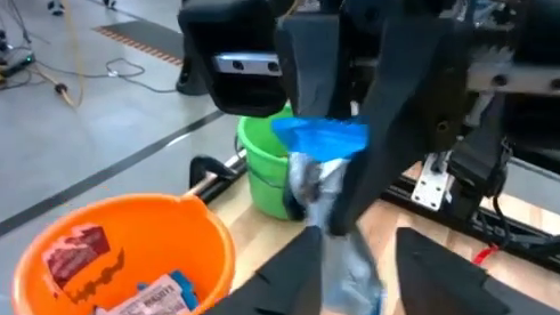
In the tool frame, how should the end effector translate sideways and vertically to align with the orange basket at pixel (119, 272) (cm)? 23.6 centimetres to the left / 17.5 centimetres down.
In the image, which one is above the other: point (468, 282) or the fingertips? The fingertips.
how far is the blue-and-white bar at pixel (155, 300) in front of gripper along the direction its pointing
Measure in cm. 21.7 centimetres.
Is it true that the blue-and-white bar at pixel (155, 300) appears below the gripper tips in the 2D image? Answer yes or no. Yes.
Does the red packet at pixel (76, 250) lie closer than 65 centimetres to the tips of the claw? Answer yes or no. Yes.
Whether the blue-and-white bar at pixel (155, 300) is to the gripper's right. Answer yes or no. No.
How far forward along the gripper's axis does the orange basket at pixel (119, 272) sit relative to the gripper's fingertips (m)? 0.241 metres.
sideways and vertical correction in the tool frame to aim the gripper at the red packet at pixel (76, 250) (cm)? 24.8 centimetres to the left / 12.7 centimetres down.
